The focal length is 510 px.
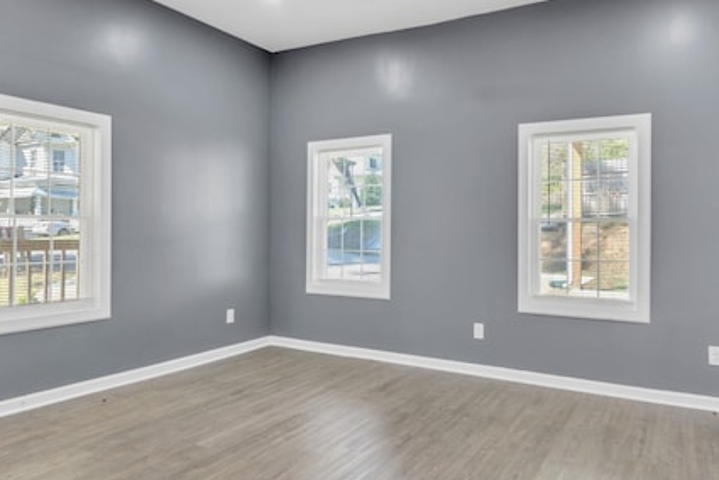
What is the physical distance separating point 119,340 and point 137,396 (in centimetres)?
56

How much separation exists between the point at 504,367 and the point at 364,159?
2442mm

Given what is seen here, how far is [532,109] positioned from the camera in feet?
13.7

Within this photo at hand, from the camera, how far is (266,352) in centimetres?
540

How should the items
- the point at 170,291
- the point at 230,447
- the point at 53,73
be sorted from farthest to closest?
the point at 170,291 > the point at 53,73 > the point at 230,447

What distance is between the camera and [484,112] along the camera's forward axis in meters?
4.43

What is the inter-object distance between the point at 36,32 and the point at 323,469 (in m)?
3.55

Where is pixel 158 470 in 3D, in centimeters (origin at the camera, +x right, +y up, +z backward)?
(-103, -120, -281)

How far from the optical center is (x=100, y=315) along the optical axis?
428 cm

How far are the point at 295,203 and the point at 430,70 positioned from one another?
2.01 m

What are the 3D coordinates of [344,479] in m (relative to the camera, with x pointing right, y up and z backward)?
(-0.07, -1.22, -2.63)

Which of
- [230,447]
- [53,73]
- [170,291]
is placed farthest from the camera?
[170,291]

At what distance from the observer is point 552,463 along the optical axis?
270cm

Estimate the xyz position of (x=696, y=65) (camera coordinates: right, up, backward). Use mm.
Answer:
(2458, 1280, -3490)

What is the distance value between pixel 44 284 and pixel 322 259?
2410 mm

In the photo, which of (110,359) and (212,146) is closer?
(110,359)

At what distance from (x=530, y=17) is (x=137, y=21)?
10.8 feet

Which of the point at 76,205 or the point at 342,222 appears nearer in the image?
the point at 76,205

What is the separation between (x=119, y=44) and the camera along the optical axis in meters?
4.38

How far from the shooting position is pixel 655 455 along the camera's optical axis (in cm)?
274

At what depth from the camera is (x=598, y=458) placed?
8.99 feet

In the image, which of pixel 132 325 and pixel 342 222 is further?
pixel 342 222

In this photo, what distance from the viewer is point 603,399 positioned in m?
3.69
